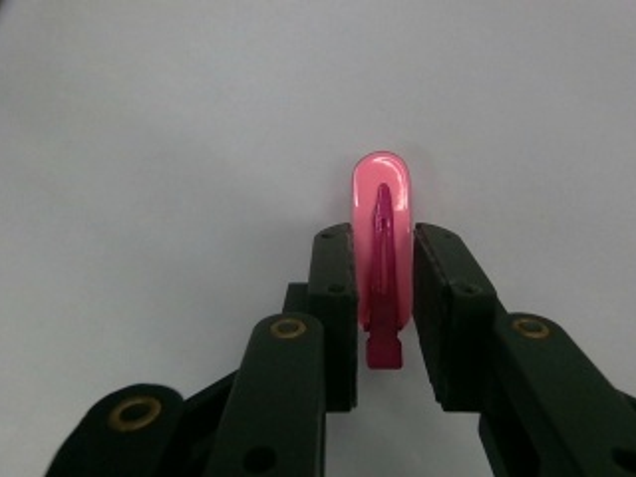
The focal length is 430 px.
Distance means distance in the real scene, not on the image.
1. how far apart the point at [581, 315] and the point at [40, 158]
16.0 cm
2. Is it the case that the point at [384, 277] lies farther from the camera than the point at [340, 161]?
Nope
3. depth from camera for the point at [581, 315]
11.3 cm
